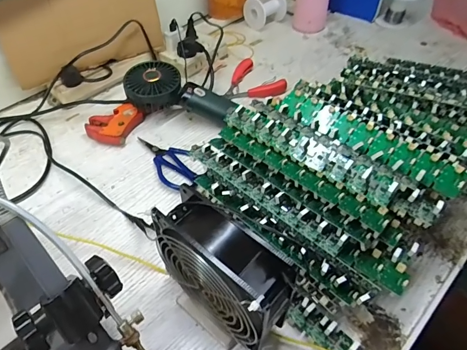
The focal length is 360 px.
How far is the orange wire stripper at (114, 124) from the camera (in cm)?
57.1
